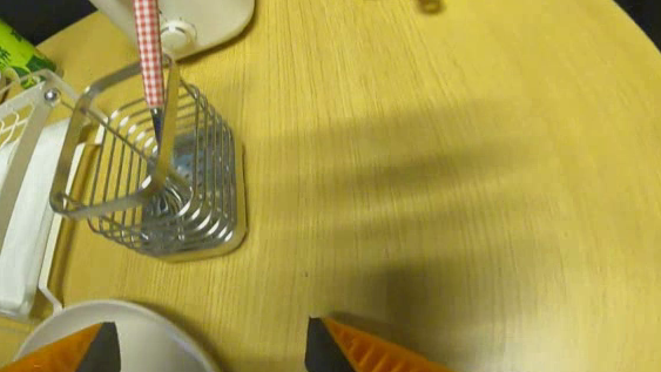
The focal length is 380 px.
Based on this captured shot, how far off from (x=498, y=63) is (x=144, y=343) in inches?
12.58

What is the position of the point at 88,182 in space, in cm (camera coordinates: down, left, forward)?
(-0.3, 21.0, 29.0)

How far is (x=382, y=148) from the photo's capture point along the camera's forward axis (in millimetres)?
239

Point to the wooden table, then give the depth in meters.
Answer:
[450, 188], 0.214 meters

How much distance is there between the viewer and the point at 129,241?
0.683 ft

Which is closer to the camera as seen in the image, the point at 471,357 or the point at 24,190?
the point at 471,357

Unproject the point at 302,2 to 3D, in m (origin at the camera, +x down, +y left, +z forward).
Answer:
(-0.205, 0.016, 0.340)

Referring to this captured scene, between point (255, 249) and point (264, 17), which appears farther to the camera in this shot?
point (264, 17)

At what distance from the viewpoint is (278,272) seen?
0.214 m

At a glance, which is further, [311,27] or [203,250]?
[311,27]

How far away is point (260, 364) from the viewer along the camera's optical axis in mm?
187

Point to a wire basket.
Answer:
(168, 182)

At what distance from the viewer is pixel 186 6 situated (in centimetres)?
27.3

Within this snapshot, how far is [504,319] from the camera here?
16.9 centimetres

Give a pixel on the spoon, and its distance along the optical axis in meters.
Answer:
(149, 41), 0.176 meters

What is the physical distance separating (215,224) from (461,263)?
13.8cm

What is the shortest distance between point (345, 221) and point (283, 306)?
0.065m

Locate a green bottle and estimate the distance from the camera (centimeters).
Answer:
(1, 45), 31.4 centimeters

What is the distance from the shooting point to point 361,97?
0.264m

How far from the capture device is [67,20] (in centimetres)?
54.3

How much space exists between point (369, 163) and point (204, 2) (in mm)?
206
